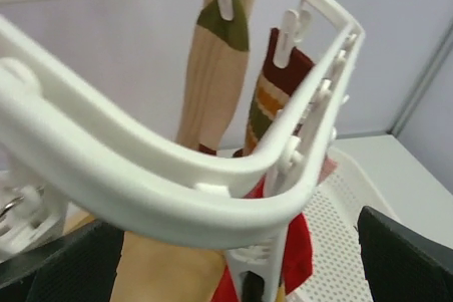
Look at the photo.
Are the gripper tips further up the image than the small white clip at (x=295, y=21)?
no
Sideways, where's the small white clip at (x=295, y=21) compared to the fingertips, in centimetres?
right 4.9 cm
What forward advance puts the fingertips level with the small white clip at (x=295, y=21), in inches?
9.3 in
